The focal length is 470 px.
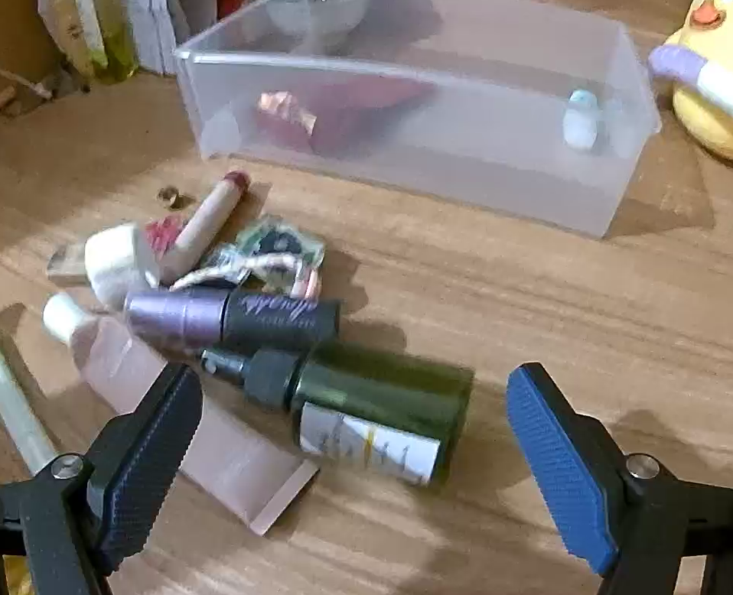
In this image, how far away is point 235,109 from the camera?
24.9 centimetres

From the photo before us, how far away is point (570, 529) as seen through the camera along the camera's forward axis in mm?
75

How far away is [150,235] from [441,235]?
154 mm

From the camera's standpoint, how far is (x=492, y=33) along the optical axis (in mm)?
301

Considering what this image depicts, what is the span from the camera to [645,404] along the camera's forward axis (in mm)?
170

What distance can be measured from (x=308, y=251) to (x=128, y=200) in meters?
0.139

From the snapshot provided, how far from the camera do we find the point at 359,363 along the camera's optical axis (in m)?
0.147

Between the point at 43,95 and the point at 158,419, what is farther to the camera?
the point at 43,95

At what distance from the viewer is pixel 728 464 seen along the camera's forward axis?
0.479 feet

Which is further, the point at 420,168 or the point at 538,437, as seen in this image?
the point at 420,168

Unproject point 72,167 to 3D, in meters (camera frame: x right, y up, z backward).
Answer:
(-0.221, 0.092, -0.295)

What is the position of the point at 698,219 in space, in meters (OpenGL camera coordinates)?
(0.206, 0.042, -0.237)

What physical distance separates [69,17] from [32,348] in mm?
352

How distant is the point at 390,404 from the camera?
5.42 inches

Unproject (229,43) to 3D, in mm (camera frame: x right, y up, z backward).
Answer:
(-88, 161, -262)

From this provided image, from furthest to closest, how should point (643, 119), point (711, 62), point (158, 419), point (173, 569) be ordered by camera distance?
point (711, 62), point (643, 119), point (173, 569), point (158, 419)

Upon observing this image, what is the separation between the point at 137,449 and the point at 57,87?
484 millimetres

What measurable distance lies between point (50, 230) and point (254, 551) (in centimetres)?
23.3

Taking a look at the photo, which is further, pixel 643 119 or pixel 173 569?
pixel 643 119

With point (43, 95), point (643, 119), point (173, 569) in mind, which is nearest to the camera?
point (173, 569)

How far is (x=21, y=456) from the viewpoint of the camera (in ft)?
0.519

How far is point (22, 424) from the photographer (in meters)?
0.157

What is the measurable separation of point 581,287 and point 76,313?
0.236 meters
